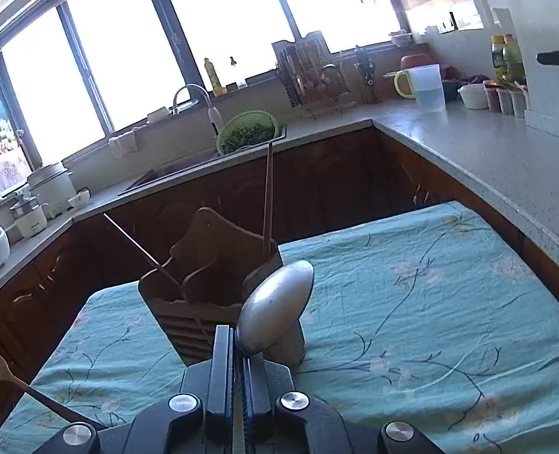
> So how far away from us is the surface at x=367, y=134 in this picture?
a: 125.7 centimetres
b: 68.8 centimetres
a
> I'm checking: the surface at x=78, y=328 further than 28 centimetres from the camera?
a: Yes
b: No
a
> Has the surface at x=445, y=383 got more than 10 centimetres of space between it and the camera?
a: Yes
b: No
a
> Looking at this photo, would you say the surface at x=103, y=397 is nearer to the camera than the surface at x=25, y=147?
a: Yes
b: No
a
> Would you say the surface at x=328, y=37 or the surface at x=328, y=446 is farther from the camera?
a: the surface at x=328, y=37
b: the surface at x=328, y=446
a
